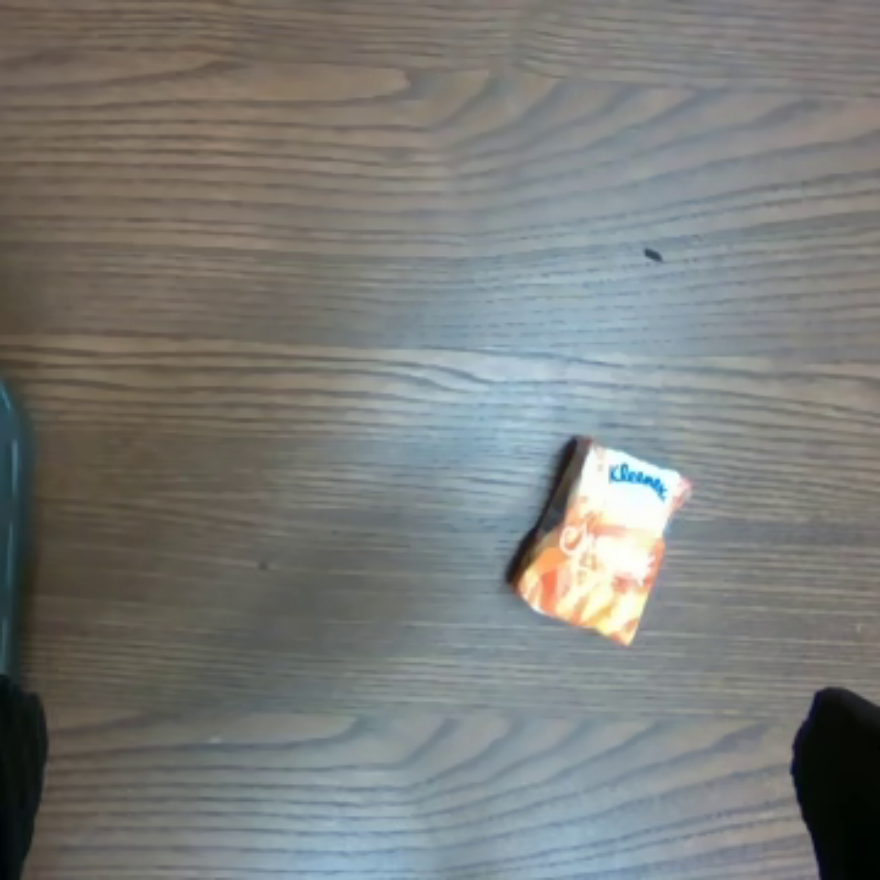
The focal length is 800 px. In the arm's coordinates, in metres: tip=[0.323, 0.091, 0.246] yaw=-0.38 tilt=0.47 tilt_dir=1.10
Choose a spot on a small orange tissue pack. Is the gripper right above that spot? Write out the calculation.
Small orange tissue pack: pixel (592, 553)
Spot straight below the gripper: (383, 524)
Offset right in the image ~ 0.085 m
Offset up in the image ~ -0.009 m
Image right, in the arm's axes = (cos(yaw), sin(yaw)) = (cos(-0.38), sin(-0.38)) = (0.929, -0.371)
Image up, in the arm's axes = (-sin(yaw), cos(yaw)) = (0.371, 0.929)
Move = offset right * image right + offset up * image up = 0.085 * (0.929, -0.371) + (-0.009) * (0.371, 0.929) = (0.076, -0.040) m
Goal = tip + move = (0.323, 0.091) + (0.076, -0.040) = (0.399, 0.051) m
Length of the move = sqrt(0.076**2 + (-0.040)**2) = 0.086 m
Lined up (within 0.02 m)? 0.086 >= 0.02, so no
